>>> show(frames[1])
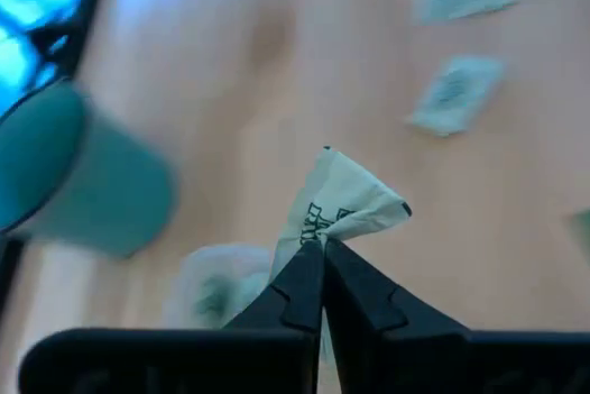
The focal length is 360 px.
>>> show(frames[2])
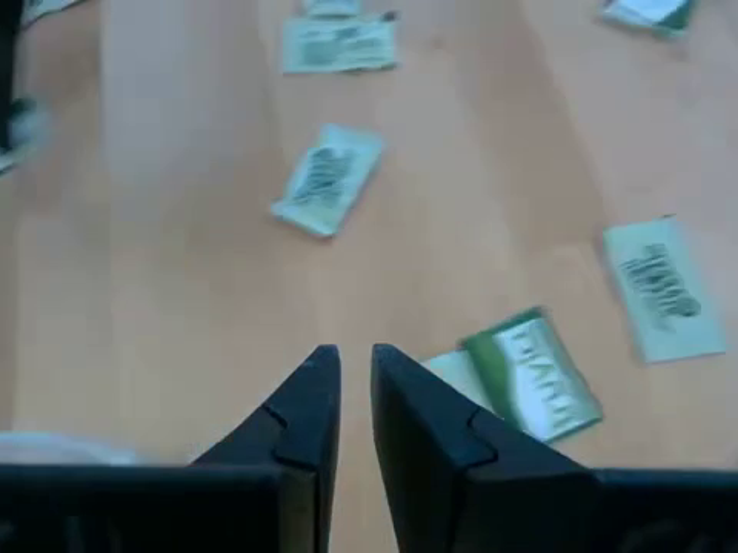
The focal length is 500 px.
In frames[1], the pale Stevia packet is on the right.
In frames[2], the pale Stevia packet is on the right.
